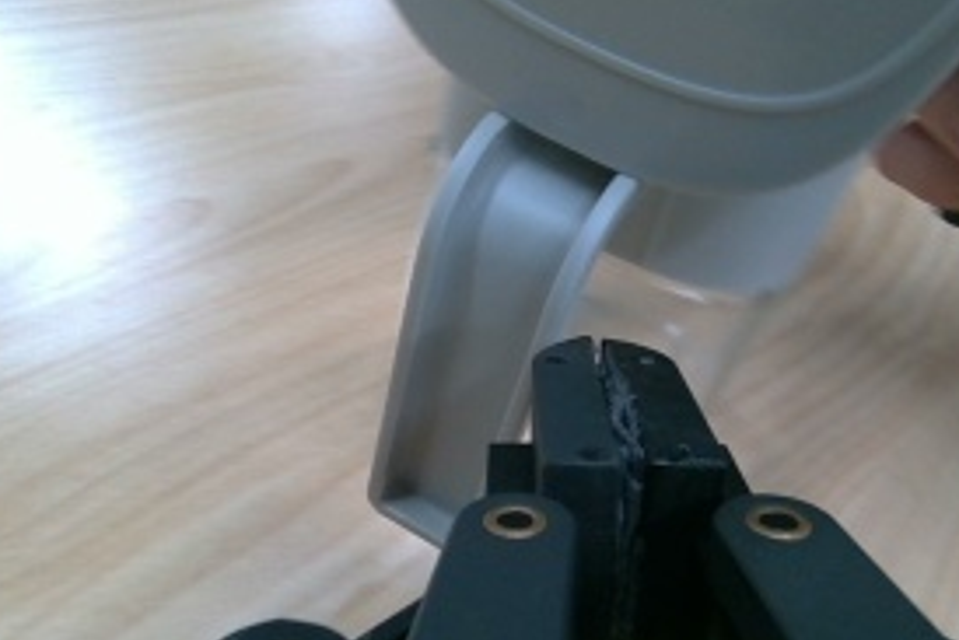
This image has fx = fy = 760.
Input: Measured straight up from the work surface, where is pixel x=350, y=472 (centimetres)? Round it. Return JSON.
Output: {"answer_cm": 0}
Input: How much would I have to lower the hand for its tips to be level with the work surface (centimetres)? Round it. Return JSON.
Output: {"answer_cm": 6}
